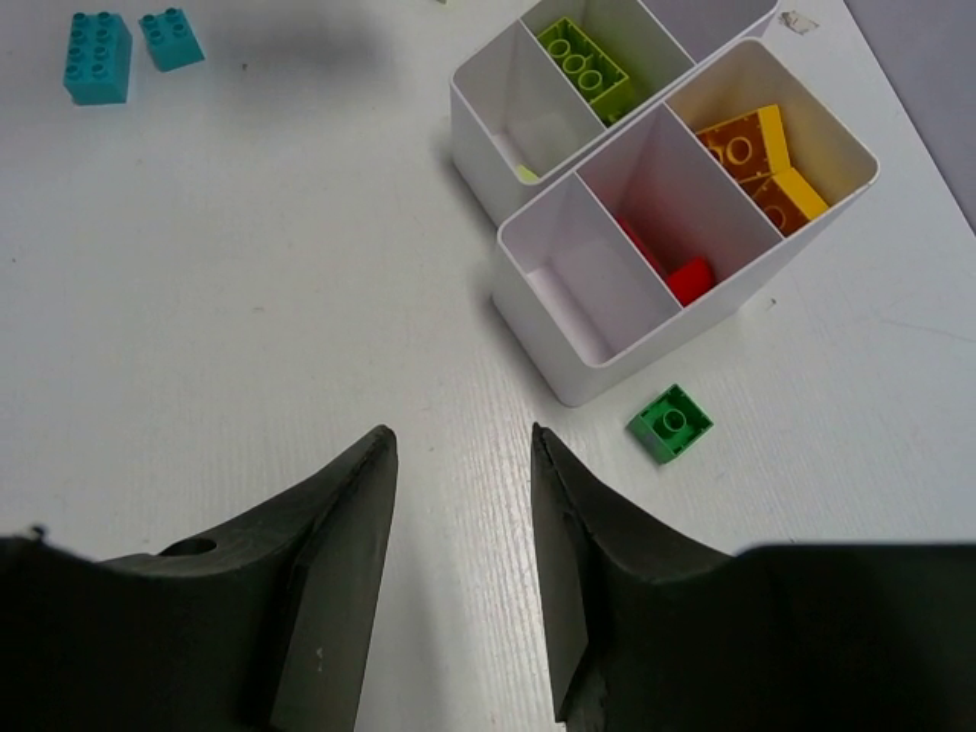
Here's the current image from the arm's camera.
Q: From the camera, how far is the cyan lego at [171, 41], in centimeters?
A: 41.6 cm
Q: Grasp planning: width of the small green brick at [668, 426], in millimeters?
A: 38 mm
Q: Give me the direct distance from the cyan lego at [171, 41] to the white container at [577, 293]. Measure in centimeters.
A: 33.7 cm
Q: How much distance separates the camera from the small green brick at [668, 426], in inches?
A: 13.2 in
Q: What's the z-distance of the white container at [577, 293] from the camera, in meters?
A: 0.369 m
